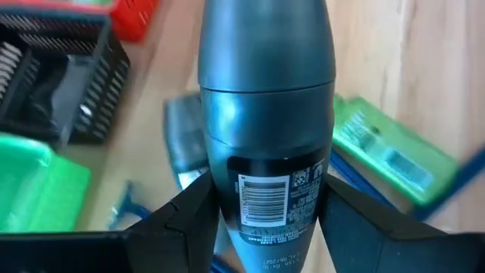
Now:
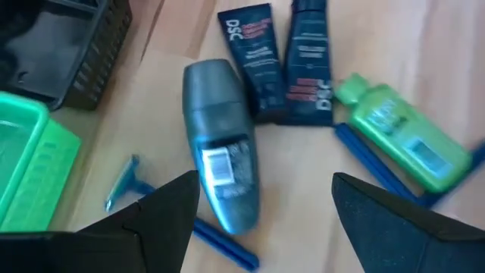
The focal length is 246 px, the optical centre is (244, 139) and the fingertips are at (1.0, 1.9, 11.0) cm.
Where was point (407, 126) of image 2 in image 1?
[380, 138]
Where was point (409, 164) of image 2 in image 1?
[391, 178]
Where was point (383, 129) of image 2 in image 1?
[356, 143]
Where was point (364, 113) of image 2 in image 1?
[337, 128]
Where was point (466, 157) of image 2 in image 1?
[448, 163]
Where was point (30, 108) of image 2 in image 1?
[34, 149]
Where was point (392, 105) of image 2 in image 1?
[363, 118]
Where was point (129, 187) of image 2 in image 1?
[126, 210]
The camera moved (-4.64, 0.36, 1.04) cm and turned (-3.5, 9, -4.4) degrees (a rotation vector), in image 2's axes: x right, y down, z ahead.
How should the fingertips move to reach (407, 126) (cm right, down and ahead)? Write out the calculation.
Match in image 1: (380, 138)
Lens distortion: small
Without the rotation = (380, 138) rotated by (3.5, -9, 4.4) degrees = (334, 132)
Disparity in x = 334 - 407 = -73 px
Pixels from centre = 334 - 244 = 90 px
Depth = (focal length · move right - pixels from centre · move ahead) / disparity = (246 · (-4.64) - 90 · 1.04) / (-73) = (-1141.44 - 93.6) / (-73) = -1235.04 / (-73) = 16.9 cm
Right of the camera = (x - centre x) · depth / focal length = (407 - 244) · 16.9 / 246 = 11.2 cm
Down from the camera = (y - centre y) · depth / focal length = (126 - 139) · 16.9 / 246 = -0.9 cm
Offset = (right, down, depth) - fingertips = (11.2, -0.9, 16.9) - (1.0, 1.9, 11.0) = (10.2, -2.8, 5.9) cm
Between the fingers? no
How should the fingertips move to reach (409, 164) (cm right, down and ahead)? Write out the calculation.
Match in image 1: (391, 178)
Lens distortion: small
Without the rotation = (391, 178) rotated by (3.5, -9, 4.4) degrees = (339, 169)
Disparity in x = 339 - 409 = -70 px
Pixels from centre = 339 - 244 = 95 px
Depth = (focal length · move right - pixels from centre · move ahead) / disparity = (246 · (-4.64) - 95 · 1.04) / (-70) = (-1141.44 - 98.8) / (-70) = -1240.24 / (-70) = 17.7 cm
Right of the camera ≈ 12.0 cm
Down from the camera ≈ 1.9 cm
Offset = (right, down, depth) - fingertips = (12.0, 1.9, 17.7) - (1.0, 1.9, 11.0) = (11.0, 0.0, 6.7) cm
Between the fingers? no
